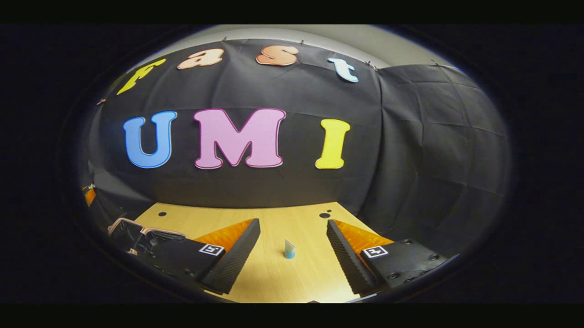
the spot at pixel <309, 132> observed depth (centimeters) = 58.4
the spot at pixel <205, 162> ↔ the spot at pixel <217, 149> distance (centimeters) = 9.2
closer to camera (the spot at pixel <217, 149> vs the spot at pixel <385, 204>) = spot at pixel <217, 149>
viewer distance to the spot at pixel <367, 259> (centimeters) = 5.8
the spot at pixel <299, 224> depth value (centimeters) = 60.3
